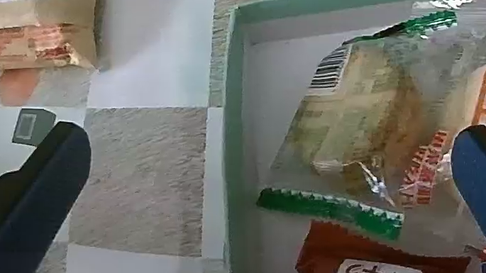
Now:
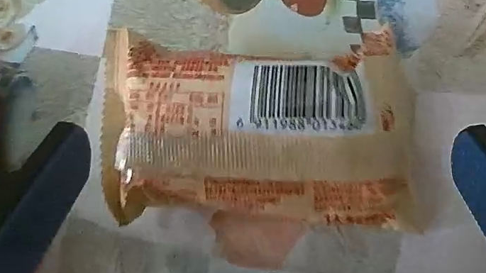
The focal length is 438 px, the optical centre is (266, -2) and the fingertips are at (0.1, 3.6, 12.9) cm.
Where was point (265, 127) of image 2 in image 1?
out of view
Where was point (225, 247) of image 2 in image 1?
[1, 96]
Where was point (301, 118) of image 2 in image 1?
out of view
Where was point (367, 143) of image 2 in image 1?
[49, 2]
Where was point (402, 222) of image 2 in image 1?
[79, 56]
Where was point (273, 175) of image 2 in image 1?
[7, 24]
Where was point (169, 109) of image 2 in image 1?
out of view
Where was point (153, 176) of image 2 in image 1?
out of view
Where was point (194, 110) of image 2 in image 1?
out of view
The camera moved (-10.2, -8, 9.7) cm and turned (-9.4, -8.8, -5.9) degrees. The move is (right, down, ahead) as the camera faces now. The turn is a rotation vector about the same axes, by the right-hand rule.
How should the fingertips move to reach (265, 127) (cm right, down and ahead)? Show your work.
In image 1: out of view, so can't triangulate
Estimated depth ≈ 11.3 cm
Right of the camera ≈ 0.0 cm
Down from the camera ≈ 3.5 cm
From the fingertips = (right, down, depth) - fingertips = (0.0, 3.5, 11.3) - (0.1, 3.6, 12.9) = (-0.1, -0.1, -1.6) cm
Is that point where the fingertips would close? yes
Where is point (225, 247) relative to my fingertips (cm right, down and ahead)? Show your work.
In image 1: (1, 96)
Lens distortion: large, but it mostly cancels out here
With the camera's turn undone = (1, 96) rotated by (9.4, 8.8, 5.9) degrees = (85, -4)
Shift in y = -4 - 247 = -251 px
Pixels from centre = -4 - (-2) = -2 px
Depth = (focal length * move down - pixels from centre * move ahead) / shift = (438 * (-8) - (-2) * 9.7) / (-251) = (-3504 - (-19.4)) / (-251) = -3484.6 / (-251) = 13.9 cm
Right of the camera ≈ -1.5 cm
Down from the camera ≈ 9.0 cm
From the fingertips = (right, down, depth) - fingertips = (-1.5, 9.0, 13.9) - (0.1, 3.6, 12.9) = (-1.6, 5.4, 1.0) cm
Is that point where the fingertips would close? no
